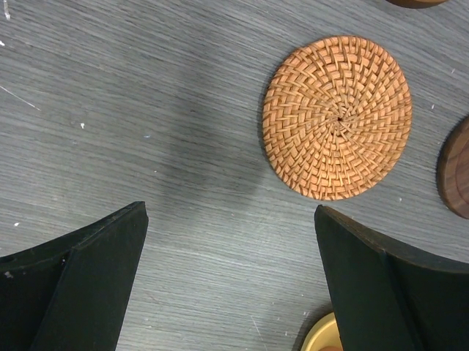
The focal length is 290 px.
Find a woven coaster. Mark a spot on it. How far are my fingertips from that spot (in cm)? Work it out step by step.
Where the fingertips would meet: pixel (230, 209), depth ≈ 14.9 cm
Woven coaster: pixel (338, 115), depth ≈ 18.6 cm
Forward = object depth − fingertip depth = 18.6 − 14.9 = 3.7 cm
Right of the fingertips ≈ 7.0 cm
Down from the fingertips ≈ -5.7 cm
Straight-line distance = √(forward² + right² + down²) = √(3.7² + 7.0² + (-5.7)²) = 9.8 cm
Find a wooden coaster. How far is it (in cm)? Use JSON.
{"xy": [453, 162], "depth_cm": 20.9}
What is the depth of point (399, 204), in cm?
21.6
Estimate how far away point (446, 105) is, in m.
0.205
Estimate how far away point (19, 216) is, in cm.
17.0
